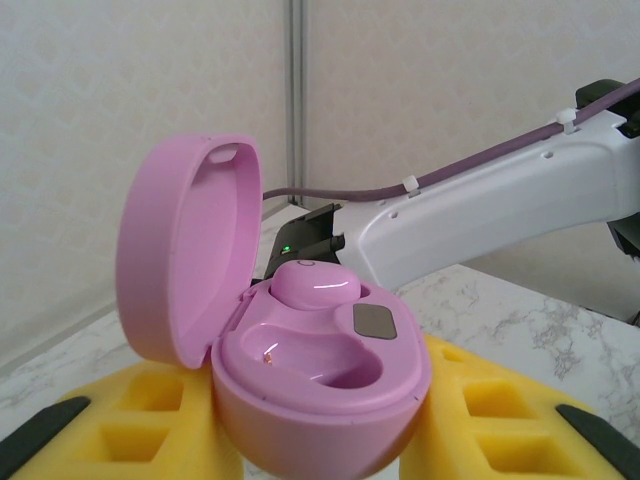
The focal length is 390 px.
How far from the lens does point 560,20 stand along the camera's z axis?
0.560 metres

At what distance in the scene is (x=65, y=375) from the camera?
1.659 ft

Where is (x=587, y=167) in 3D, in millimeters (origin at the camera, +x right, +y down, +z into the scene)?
(147, -39, 211)

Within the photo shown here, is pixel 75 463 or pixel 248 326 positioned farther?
pixel 248 326

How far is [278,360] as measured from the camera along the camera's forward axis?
71mm

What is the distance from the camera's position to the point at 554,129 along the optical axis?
22.9 centimetres

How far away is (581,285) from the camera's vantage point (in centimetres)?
69.6

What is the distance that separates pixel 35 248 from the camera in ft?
1.698

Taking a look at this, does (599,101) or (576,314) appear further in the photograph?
(576,314)

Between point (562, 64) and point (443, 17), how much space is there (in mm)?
201

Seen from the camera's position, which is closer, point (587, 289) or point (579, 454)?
point (579, 454)

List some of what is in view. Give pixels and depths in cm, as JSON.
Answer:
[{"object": "purple case", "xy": [320, 390], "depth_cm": 5.7}]

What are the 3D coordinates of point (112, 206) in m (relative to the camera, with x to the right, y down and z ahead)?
(-0.314, -0.050, 0.591)

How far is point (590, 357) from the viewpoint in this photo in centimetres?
55.5

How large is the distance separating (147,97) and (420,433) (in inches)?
24.84

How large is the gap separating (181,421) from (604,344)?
69.9 cm

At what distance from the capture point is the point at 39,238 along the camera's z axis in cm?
51.8

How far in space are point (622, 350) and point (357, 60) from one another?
0.660m
